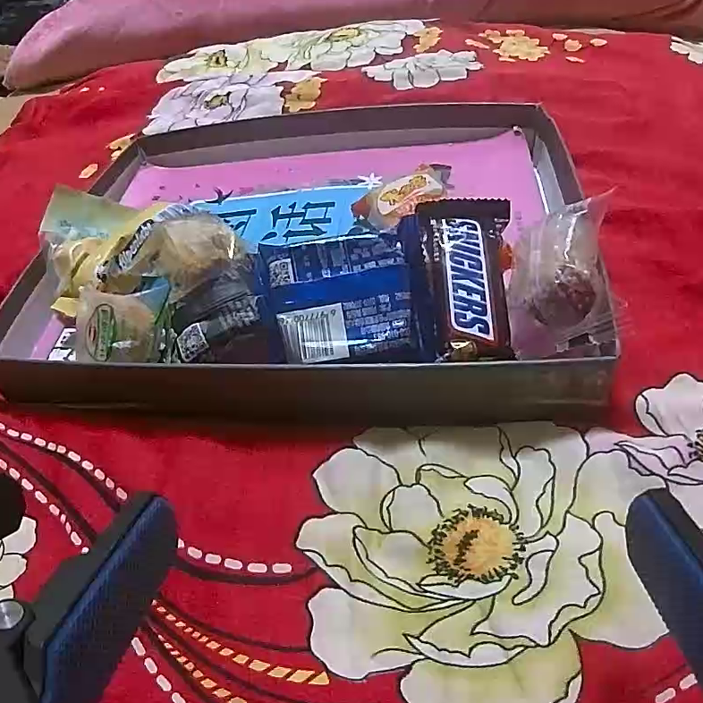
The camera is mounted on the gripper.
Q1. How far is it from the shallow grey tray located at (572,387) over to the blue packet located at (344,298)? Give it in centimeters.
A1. 9.3 cm

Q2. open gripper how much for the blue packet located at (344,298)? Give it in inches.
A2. 2.4 in

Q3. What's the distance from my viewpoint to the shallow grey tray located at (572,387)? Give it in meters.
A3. 0.199 m

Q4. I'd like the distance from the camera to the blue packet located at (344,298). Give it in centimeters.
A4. 20.9 cm

